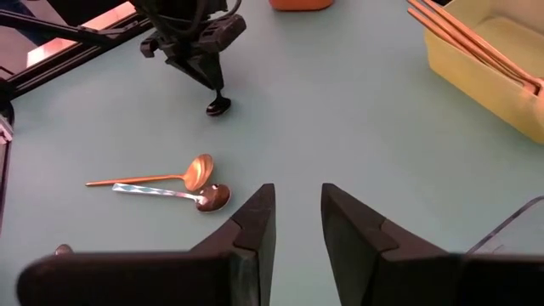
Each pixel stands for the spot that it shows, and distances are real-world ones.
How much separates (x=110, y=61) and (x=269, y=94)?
368 mm

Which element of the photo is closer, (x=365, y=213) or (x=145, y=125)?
(x=365, y=213)

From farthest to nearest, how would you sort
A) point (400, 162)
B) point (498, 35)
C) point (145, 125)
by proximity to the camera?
point (145, 125) → point (498, 35) → point (400, 162)

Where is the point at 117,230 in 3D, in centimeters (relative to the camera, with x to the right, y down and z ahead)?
(-19.7, 9.8, 34.9)

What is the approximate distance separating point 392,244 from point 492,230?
0.267m

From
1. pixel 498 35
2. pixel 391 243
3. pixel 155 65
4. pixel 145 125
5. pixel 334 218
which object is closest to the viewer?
pixel 391 243

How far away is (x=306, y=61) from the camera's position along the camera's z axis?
0.423 m

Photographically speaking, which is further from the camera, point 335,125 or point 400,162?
point 335,125

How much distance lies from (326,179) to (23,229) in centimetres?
42.5

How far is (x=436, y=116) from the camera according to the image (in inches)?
12.90

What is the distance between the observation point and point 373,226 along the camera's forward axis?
2.80 inches

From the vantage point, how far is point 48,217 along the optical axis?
38.7cm

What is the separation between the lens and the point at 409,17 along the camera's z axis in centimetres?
42.0

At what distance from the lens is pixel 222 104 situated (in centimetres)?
39.9

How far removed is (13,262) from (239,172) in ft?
1.058

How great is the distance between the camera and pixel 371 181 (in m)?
0.306

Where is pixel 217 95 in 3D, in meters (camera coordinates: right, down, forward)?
(-0.080, -0.084, 0.403)

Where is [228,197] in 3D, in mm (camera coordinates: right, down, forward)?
(-51, 50, 320)

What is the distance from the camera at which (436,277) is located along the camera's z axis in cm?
4.3

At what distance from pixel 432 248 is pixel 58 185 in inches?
19.80

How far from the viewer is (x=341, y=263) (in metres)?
0.085

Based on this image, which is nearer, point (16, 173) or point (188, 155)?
point (188, 155)

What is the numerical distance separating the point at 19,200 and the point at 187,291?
0.536 meters
